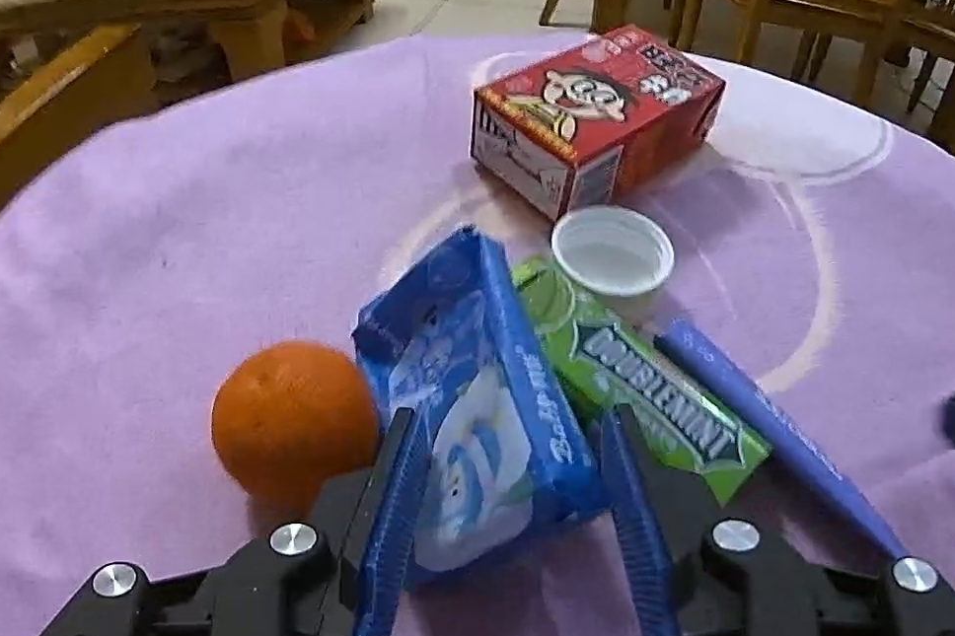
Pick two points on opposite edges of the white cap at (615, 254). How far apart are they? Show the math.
Real size ≈ 3.8 cm
Endpoints: (562, 219), (664, 286)
Size in the image = √((664 − 562)² + (286 − 219)²) = 122 px
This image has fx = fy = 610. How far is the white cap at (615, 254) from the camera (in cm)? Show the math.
Depth = focal length × real size / size in the image = 610 × 3.8 / 122 = 19.0 cm
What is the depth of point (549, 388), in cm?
11.4
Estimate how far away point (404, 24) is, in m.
2.035
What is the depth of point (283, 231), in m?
0.205
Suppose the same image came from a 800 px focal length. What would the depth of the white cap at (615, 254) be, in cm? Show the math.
Depth = focal length × real size / size in the image = 800 × 3.8 / 122 = 24.9 cm
